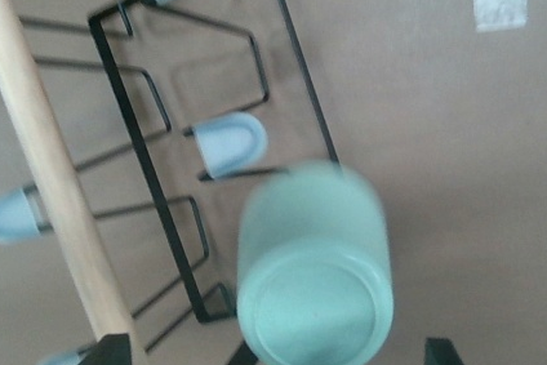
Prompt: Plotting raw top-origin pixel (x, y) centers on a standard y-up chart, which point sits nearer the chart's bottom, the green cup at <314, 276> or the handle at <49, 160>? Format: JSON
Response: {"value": "the handle"}

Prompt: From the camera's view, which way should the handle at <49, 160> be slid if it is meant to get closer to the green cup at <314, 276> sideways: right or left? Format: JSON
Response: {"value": "right"}

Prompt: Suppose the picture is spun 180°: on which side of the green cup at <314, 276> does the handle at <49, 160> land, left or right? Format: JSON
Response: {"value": "right"}

